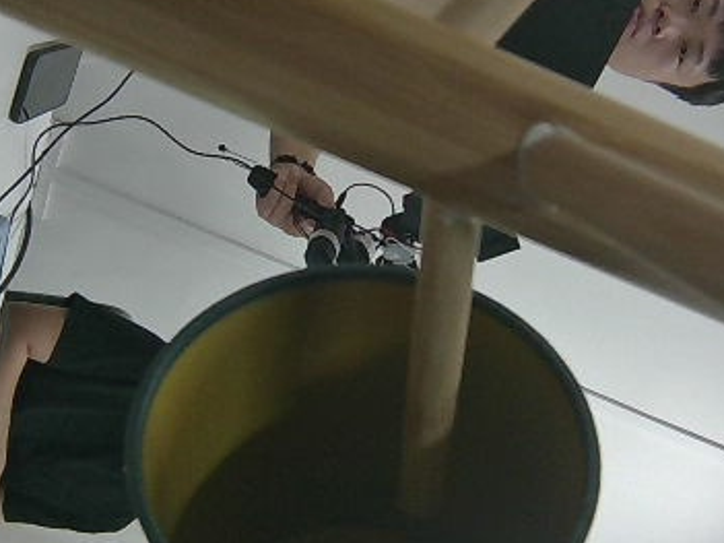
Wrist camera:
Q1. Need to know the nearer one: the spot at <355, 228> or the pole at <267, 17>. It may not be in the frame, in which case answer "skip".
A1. The pole at <267, 17>

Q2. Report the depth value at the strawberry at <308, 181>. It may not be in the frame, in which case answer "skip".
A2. skip

